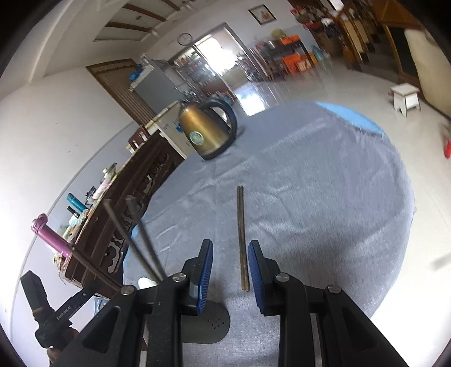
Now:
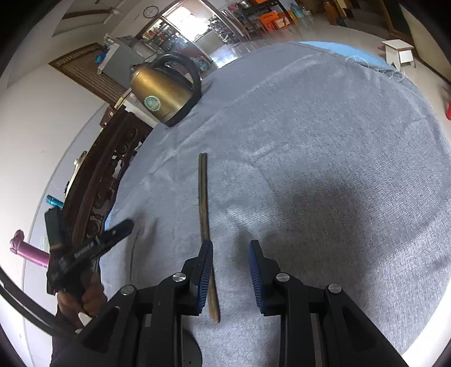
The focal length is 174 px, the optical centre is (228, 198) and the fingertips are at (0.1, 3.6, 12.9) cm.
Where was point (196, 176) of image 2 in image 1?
[234, 201]
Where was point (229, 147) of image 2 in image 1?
[259, 184]
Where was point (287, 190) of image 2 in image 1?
[296, 212]
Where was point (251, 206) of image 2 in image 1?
[274, 220]
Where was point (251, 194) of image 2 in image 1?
[274, 213]
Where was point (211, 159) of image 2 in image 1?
[246, 190]
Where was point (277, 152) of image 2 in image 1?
[292, 190]
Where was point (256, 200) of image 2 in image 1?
[277, 217]
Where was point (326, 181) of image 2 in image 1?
[319, 207]
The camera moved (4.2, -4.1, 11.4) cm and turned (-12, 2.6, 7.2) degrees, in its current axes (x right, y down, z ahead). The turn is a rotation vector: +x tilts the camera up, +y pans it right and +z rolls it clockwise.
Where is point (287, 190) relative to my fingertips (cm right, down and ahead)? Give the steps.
Match in image 1: (296, 212)
Lens distortion: small
Without the rotation = (296, 212) rotated by (12, -2.6, -7.2) degrees = (287, 167)
Shift in y = 167 − 190 = -23 px
Pixels from centre = 167 − 198 = -31 px
Depth = (focal length × move down − pixels from centre × move ahead) ÷ shift = (174 × (-4.1) − (-31) × 11.4) ÷ (-23) = (-713.4 − (-353.4)) ÷ (-23) = -360 ÷ (-23) = 15.7 cm
Right of the camera ≈ 5.5 cm
Down from the camera ≈ -0.8 cm
Offset = (right, down, depth) − fingertips = (5.5, -0.8, 15.7) − (0.1, 3.6, 12.9) = (5.4, -4.4, 2.8) cm
Between the fingers? no
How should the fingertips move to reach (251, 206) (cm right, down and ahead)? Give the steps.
Match in image 1: (274, 220)
Lens distortion: small
Without the rotation = (274, 220) rotated by (12, -2.6, -7.2) degrees = (266, 178)
Shift in y = 178 − 206 = -28 px
Pixels from centre = 178 − 198 = -20 px
Depth = (focal length × move down − pixels from centre × move ahead) ÷ shift = (174 × (-4.1) − (-20) × 11.4) ÷ (-28) = (-713.4 − (-228)) ÷ (-28) = -485.4 ÷ (-28) = 17.3 cm
Right of the camera = (x − centre x) × depth ÷ focal length = (251 − 228) × 17.3 ÷ 174 = 2.3 cm
Down from the camera = (y − centre y) × depth ÷ focal length = (206 − 198) × 17.3 ÷ 174 = 0.8 cm
Offset = (right, down, depth) − fingertips = (2.3, 0.8, 17.3) − (0.1, 3.6, 12.9) = (2.2, -2.8, 4.4) cm
Between the fingers? no
